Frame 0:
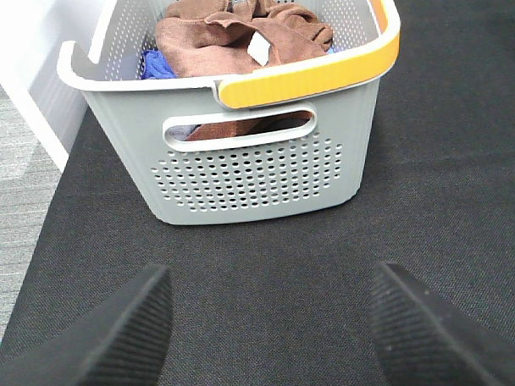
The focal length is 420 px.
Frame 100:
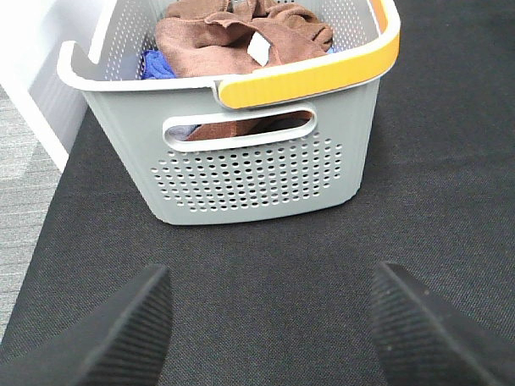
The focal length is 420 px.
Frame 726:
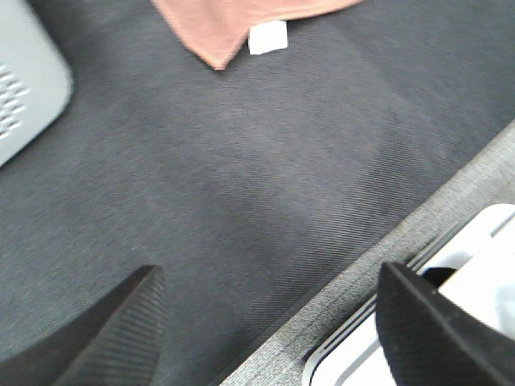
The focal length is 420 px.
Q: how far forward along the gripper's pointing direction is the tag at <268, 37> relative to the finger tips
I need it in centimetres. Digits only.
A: 28.8
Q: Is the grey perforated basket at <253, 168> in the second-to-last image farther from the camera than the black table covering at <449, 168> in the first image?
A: No
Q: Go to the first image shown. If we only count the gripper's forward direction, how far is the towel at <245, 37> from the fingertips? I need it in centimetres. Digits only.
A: 44.5
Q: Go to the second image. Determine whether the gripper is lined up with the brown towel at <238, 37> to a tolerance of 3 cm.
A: No
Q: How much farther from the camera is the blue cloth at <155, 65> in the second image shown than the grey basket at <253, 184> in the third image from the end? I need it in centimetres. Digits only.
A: 11.7
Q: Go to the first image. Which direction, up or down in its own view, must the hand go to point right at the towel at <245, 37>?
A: up
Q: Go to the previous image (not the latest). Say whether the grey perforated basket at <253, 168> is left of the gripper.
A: Yes
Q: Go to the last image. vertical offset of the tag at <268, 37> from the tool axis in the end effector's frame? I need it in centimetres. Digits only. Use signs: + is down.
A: -6.2
